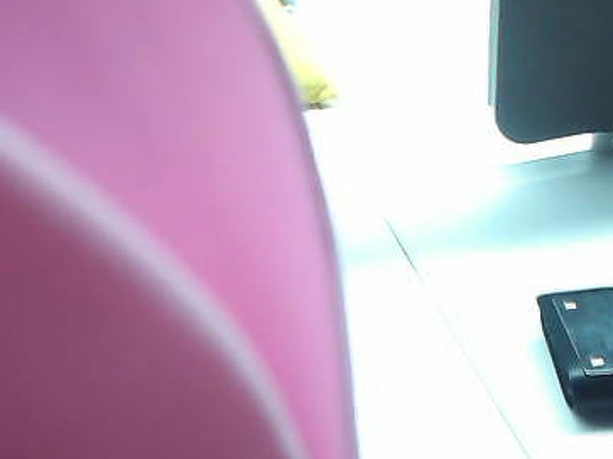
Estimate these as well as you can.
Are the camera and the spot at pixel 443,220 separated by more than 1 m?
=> no
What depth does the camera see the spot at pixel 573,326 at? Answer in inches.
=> 16.0 in
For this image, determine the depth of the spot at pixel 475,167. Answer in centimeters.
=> 62.9 cm
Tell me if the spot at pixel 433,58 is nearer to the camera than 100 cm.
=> yes
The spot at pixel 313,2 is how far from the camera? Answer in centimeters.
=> 109.1 cm
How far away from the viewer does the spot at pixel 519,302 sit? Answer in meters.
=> 0.471 m
